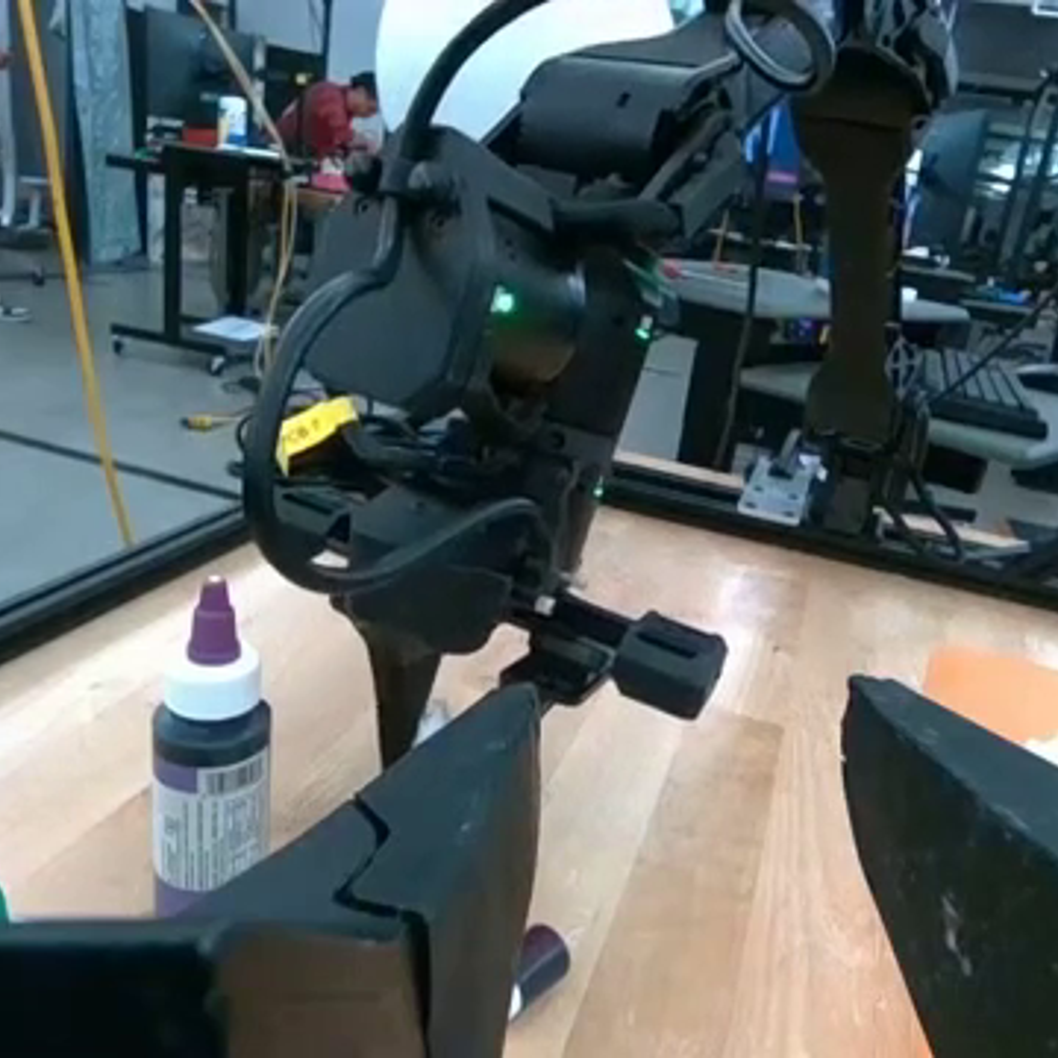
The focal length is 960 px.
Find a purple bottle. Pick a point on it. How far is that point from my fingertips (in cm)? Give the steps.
Where the fingertips would meet: pixel (684, 706), depth ≈ 11.0 cm
Purple bottle: pixel (213, 836), depth ≈ 28.5 cm
Ahead = object depth - fingertip depth = 28.5 - 11.0 = 17.5 cm
Right of the fingertips ≈ -12.5 cm
Down from the fingertips ≈ 7.0 cm
Straight-line distance = √(ahead² + right² + down²) = √(17.5² + (-12.5)² + 7.0²) = 22.6 cm
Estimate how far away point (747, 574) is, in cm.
68.8
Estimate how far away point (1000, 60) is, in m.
4.13
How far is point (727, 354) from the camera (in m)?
1.16
